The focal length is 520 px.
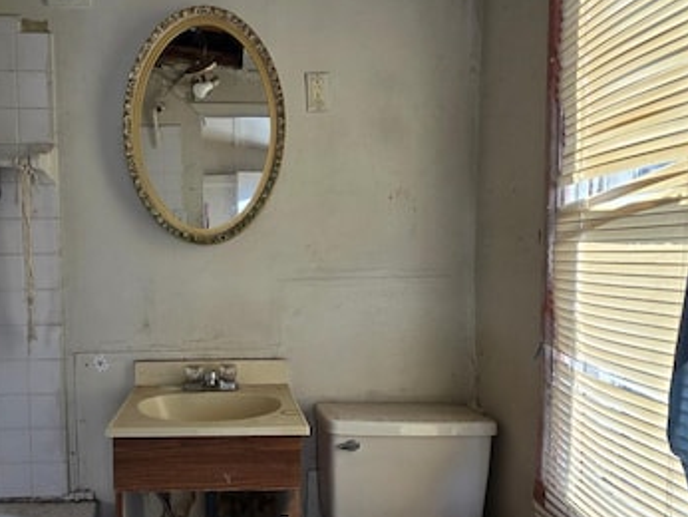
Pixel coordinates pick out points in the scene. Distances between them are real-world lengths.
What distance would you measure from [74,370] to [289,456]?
2.56 ft

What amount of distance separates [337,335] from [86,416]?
0.88 meters

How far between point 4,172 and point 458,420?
5.21ft

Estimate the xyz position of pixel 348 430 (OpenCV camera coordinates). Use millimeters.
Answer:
(0, 513, 1554)

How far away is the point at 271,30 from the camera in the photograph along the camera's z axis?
5.64ft

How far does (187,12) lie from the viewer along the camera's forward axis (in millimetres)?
1610

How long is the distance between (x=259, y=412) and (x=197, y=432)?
309mm

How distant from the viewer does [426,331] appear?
72.5 inches

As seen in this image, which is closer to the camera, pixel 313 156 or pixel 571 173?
pixel 571 173

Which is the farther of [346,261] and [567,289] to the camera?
[346,261]

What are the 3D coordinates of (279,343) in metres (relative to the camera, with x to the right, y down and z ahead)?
(-0.23, 0.29, 1.73)

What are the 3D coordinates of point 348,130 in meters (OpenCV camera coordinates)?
(-0.01, -0.41, 1.78)

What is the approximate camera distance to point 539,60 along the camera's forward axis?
1552 mm

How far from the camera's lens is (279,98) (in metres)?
1.69

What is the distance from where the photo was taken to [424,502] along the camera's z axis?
5.20 feet

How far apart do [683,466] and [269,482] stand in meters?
0.86

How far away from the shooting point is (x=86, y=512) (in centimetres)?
148

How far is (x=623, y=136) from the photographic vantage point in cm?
125

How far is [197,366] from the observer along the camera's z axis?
1.64 meters

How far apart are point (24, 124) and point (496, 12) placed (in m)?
1.49

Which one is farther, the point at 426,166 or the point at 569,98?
the point at 426,166
